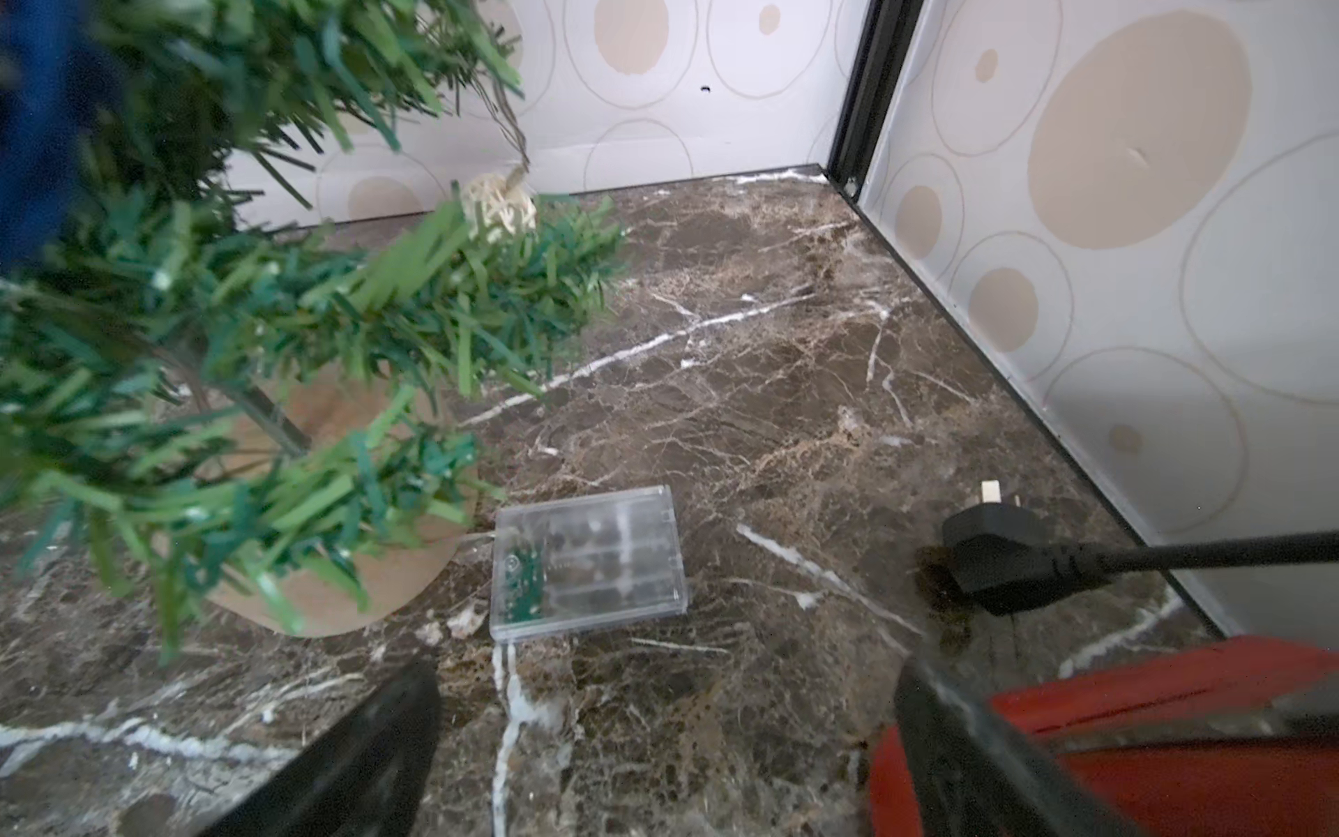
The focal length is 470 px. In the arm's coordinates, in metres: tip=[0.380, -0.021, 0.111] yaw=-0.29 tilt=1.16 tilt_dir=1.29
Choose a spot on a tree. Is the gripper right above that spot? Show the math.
Tree: at (160, 294)
Spot straight below the gripper: (669, 752)
Error right in the image ≈ -0.098 m
Error up in the image ≈ 0.050 m
Image right, in the arm's axes = (cos(yaw), sin(yaw)) = (cos(-0.29), sin(-0.29)) = (0.958, -0.286)
Image up, in the arm's axes = (-sin(yaw), cos(yaw)) = (0.286, 0.958)
Move = error right * image right + error up * image up = -0.098 * (0.958, -0.286) + 0.050 * (0.286, 0.958) = (-0.080, 0.076) m
New position = tip + move = (0.380, -0.021) + (-0.080, 0.076) = (0.300, 0.055) m
Length of the move = sqrt((-0.080)^2 + 0.076^2) = 0.110 m
Lined up (within 0.02 m)? 0.110 >= 0.02, so no
